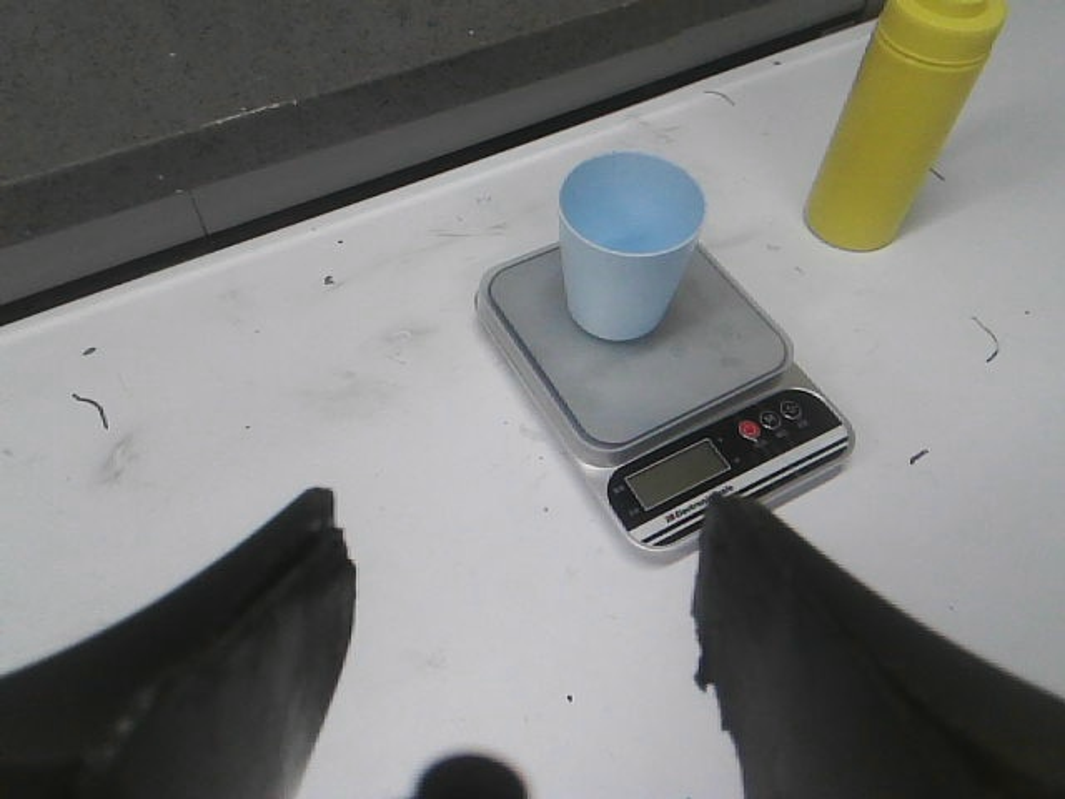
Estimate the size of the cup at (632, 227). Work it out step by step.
Actual size ~ 9.9 cm
Edge pixels: (632, 152), (632, 338)
Size in the image = 338 - 152 = 186 px
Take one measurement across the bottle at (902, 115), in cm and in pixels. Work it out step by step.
Actual size ~ 6.3 cm
Edge pixels: (851, 91), (946, 136)
Size in the image = sqrt((946 - 851)**2 + (136 - 91)**2) = 105 px
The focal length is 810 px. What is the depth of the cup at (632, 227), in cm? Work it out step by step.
Distance from the camera = focal length * actual size / size in the image = 810 * 9.9 / 186 = 43.1 cm
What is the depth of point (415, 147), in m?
0.583
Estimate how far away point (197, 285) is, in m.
0.529
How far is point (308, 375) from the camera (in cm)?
48.9
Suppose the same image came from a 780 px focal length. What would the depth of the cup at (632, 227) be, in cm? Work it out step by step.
Distance from the camera = focal length * actual size / size in the image = 780 * 9.9 / 186 = 41.5 cm
